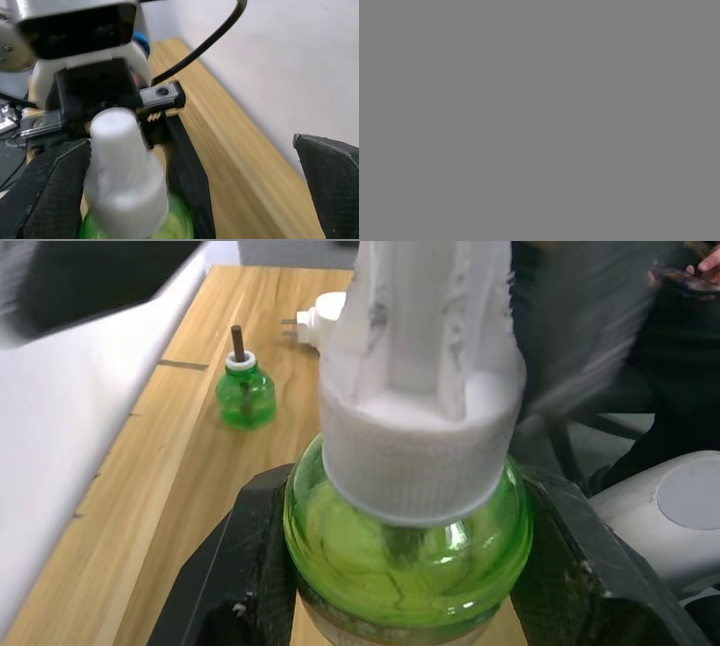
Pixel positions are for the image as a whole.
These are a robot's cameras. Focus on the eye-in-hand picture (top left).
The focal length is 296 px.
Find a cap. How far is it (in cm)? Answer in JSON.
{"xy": [121, 161], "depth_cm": 8.8}
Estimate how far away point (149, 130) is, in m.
0.151
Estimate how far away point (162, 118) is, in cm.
15.0
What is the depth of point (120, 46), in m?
0.139
